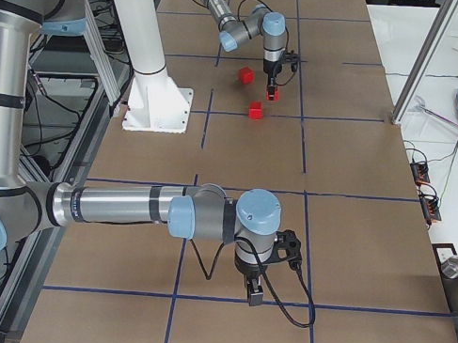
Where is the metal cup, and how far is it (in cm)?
(451, 268), 108.5 cm
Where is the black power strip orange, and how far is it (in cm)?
(419, 170), 138.7 cm
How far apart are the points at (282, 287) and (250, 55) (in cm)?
119.0
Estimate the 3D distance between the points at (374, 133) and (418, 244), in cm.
50.6
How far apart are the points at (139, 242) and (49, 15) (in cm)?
68.8
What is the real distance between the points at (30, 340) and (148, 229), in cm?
44.1
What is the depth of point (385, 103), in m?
1.52
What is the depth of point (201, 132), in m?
1.41
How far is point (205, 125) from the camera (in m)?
1.44
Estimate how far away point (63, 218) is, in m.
0.73
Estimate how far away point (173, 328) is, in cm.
97.2
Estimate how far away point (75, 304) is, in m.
1.01
